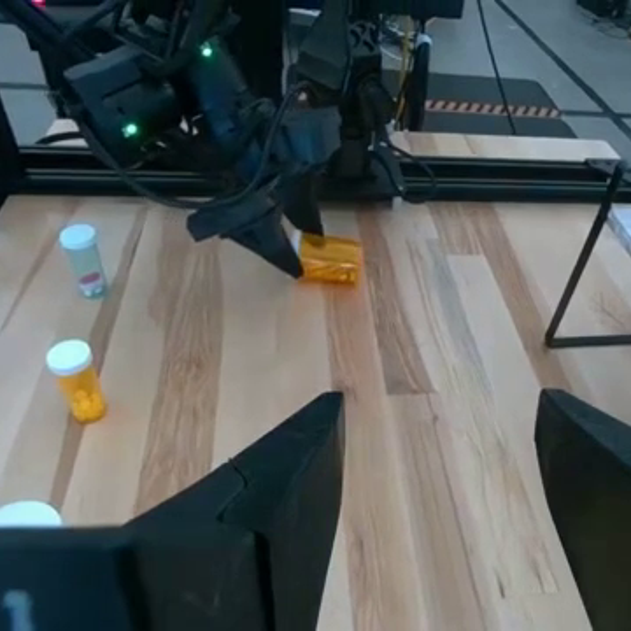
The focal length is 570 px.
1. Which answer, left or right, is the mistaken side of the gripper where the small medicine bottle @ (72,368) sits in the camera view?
right
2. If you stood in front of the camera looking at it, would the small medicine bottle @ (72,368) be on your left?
no
